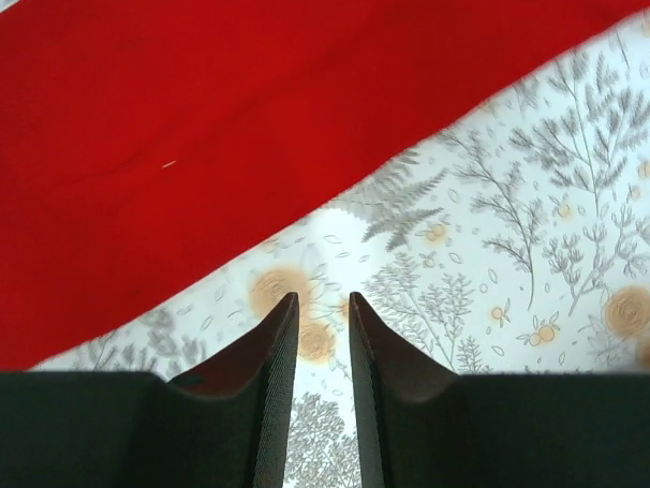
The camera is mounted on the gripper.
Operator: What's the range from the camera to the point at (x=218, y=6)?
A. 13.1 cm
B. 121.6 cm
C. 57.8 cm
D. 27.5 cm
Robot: D.
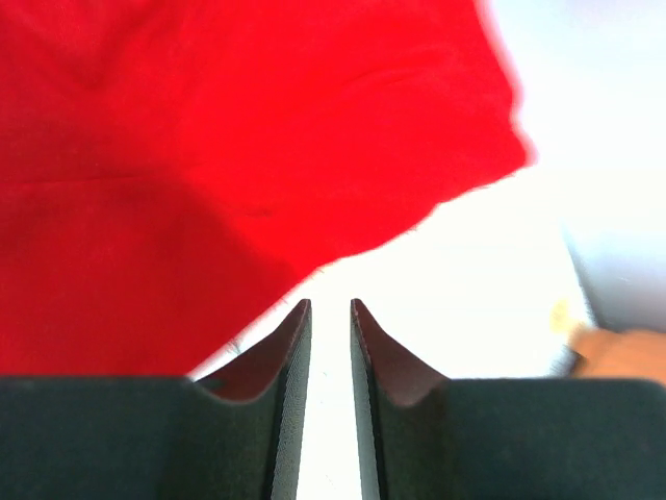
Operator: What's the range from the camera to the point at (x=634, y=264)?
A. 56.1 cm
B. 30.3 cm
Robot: B.
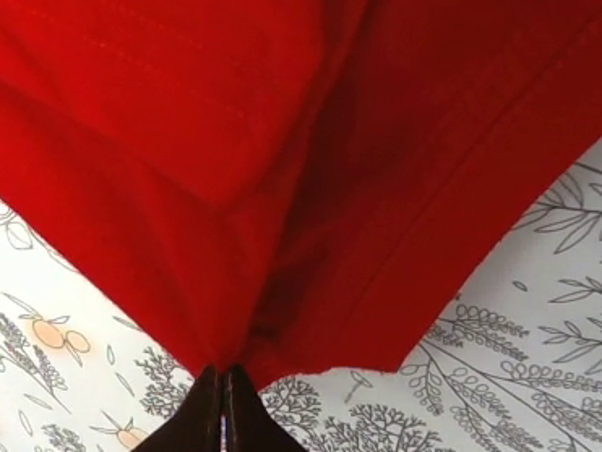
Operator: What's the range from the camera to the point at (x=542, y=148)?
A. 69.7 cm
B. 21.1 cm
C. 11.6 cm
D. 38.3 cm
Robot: C.
